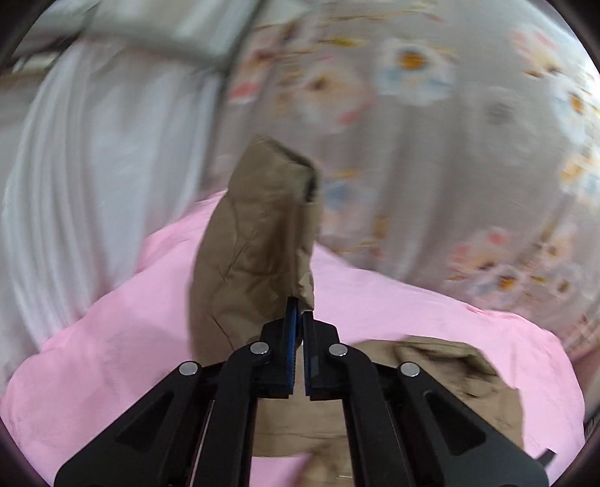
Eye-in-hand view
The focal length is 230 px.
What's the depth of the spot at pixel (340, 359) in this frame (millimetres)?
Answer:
72 mm.
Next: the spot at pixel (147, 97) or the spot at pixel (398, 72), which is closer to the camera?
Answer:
The spot at pixel (147, 97).
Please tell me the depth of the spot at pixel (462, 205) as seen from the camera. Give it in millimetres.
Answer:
438 mm.
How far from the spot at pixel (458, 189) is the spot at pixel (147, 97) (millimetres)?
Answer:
629 mm.
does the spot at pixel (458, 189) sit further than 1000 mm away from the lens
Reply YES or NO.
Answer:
NO.
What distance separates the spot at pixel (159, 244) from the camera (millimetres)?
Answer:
417 mm.
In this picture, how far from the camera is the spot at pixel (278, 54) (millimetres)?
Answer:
391 mm.
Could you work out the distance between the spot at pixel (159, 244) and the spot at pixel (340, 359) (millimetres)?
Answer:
461 mm.
